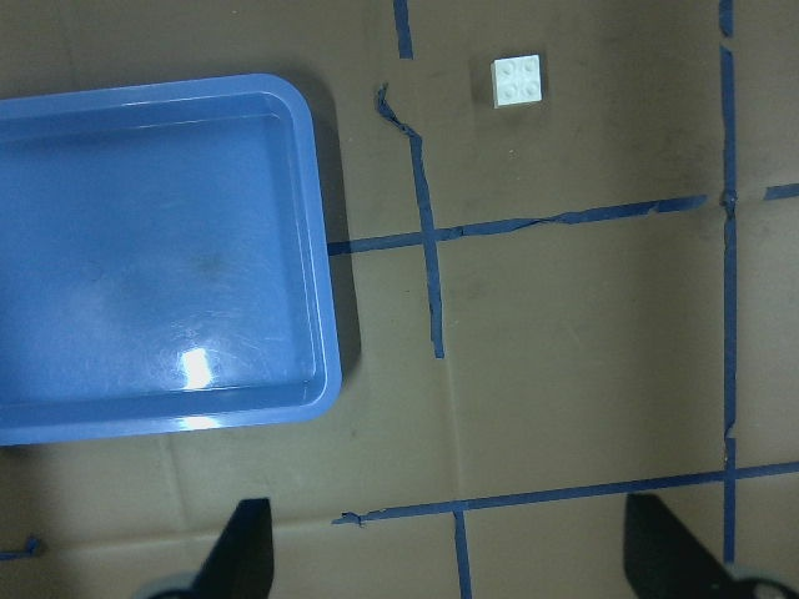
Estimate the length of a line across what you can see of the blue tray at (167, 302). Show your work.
Actual size ≈ 26.4 cm
Edges: (143, 86), (172, 431)
Apparent size = √((172 - 143)² + (431 - 86)²) = 346 px
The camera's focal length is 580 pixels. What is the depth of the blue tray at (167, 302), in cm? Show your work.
Depth = focal length · actual size / apparent size = 580 · 26.4 / 346 = 44.3 cm
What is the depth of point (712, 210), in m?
0.46
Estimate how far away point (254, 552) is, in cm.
12.9
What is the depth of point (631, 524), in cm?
14.1
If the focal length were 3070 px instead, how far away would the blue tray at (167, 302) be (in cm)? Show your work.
Depth = focal length · actual size / apparent size = 3070 · 26.4 / 346 = 234.2 cm
